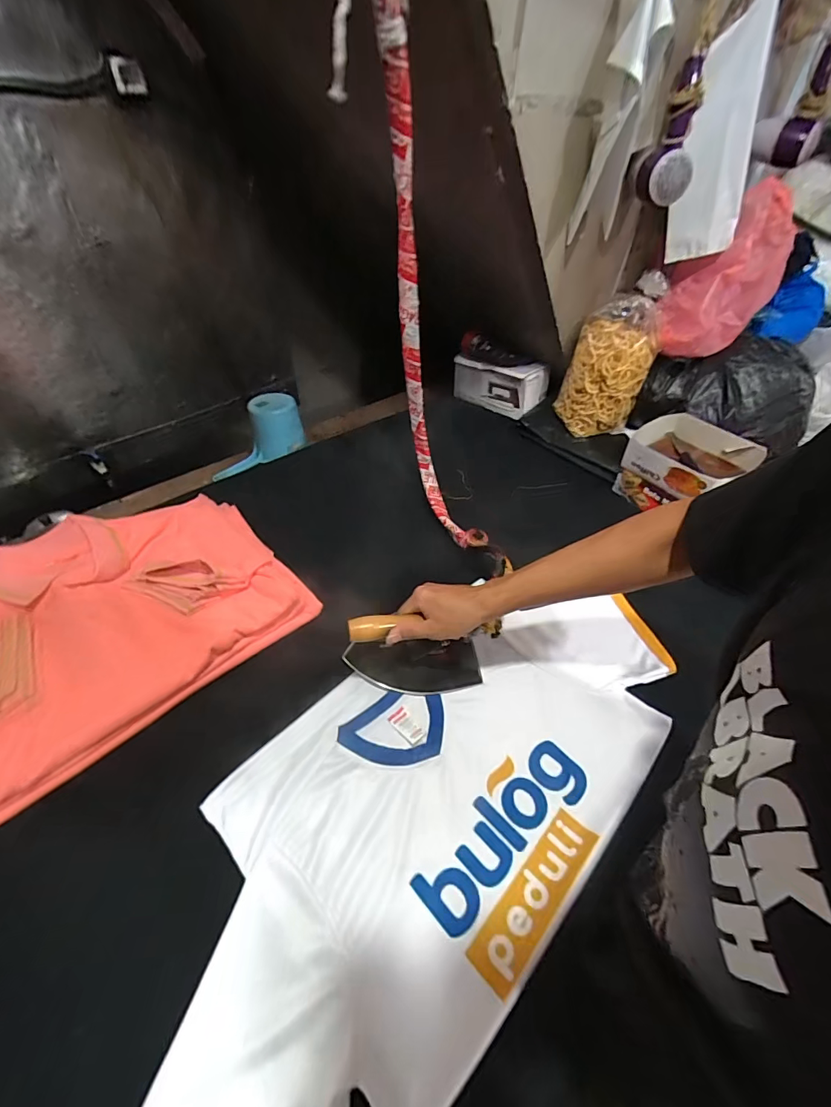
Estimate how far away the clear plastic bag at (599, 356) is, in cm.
104.4
